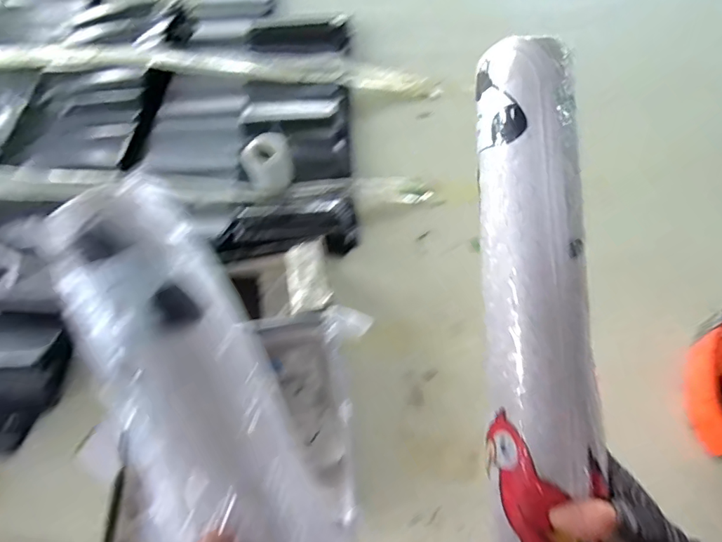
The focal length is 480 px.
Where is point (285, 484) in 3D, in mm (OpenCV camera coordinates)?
(-41, 116, 265)

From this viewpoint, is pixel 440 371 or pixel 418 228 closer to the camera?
pixel 440 371

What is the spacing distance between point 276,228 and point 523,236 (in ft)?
1.38

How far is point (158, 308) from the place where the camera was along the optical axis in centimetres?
26.3

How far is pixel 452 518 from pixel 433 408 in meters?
0.11

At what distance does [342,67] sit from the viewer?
0.81 metres

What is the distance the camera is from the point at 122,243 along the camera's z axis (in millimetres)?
273

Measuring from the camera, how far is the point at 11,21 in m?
0.95

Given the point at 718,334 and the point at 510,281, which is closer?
the point at 510,281

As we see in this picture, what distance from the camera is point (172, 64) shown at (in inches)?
32.00

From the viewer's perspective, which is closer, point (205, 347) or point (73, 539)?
point (205, 347)

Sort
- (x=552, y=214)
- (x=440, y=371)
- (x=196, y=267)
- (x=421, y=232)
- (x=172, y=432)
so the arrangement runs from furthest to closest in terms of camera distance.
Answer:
(x=421, y=232), (x=440, y=371), (x=552, y=214), (x=196, y=267), (x=172, y=432)

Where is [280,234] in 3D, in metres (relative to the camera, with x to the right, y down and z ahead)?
(-0.111, -0.051, 0.670)

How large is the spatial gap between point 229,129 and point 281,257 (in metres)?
0.28

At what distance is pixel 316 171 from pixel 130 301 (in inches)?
19.70

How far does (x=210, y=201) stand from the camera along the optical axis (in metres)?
0.69

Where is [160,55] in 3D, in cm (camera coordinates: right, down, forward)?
(-33.6, -36.1, 82.4)

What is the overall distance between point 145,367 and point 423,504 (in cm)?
36.0

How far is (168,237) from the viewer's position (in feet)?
0.93

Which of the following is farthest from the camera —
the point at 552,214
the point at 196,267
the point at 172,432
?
the point at 552,214

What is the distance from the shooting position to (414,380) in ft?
1.87

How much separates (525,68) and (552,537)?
0.32 m

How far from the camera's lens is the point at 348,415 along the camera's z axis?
50.9 centimetres
